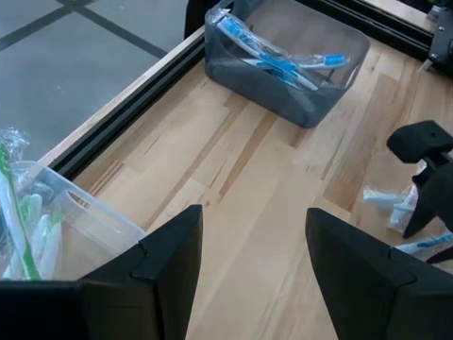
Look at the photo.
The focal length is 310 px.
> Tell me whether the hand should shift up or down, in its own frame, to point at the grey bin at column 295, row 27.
Up.
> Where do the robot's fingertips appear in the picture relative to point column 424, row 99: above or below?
Below.
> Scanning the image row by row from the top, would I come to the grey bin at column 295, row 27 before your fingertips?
Yes.
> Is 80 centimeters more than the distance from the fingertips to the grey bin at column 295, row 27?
Yes.
